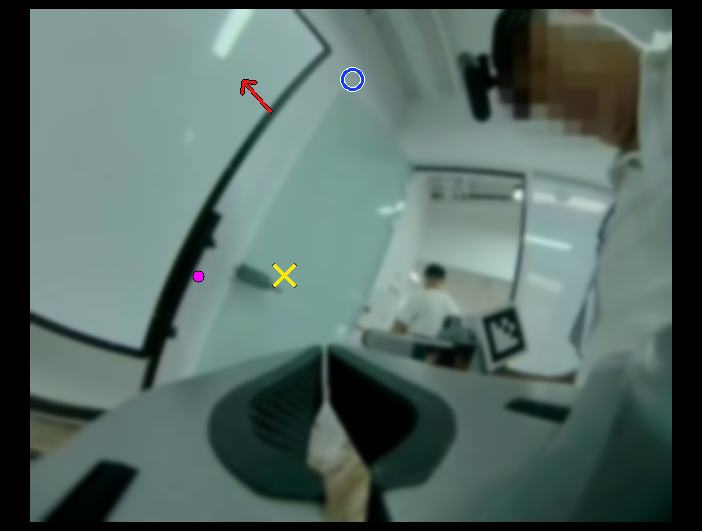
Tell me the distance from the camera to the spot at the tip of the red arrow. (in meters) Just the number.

0.648

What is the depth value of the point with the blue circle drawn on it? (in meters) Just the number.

1.161

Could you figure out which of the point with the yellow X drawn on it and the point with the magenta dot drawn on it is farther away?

point with the yellow X drawn on it

